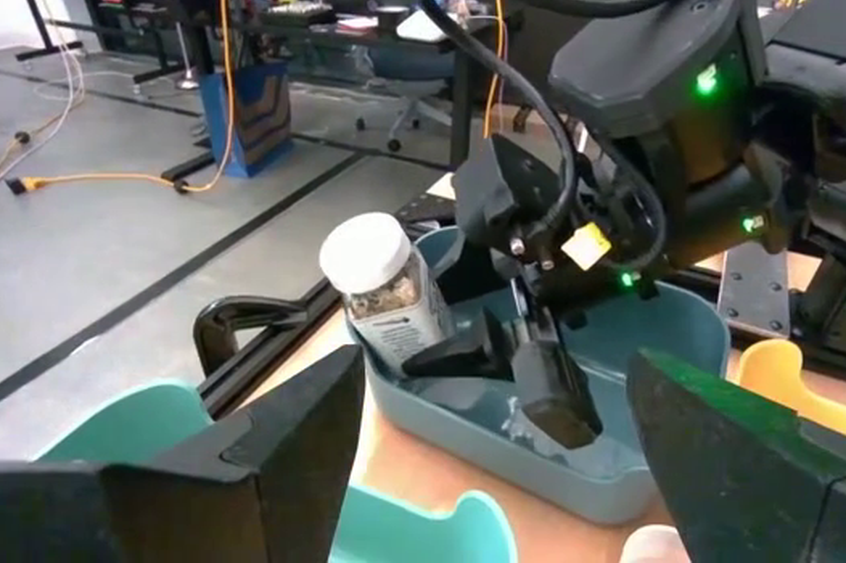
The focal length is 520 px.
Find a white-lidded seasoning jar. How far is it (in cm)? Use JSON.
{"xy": [372, 263], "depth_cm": 23.9}
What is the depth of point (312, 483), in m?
0.075
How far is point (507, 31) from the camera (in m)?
2.032
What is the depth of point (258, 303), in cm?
37.9
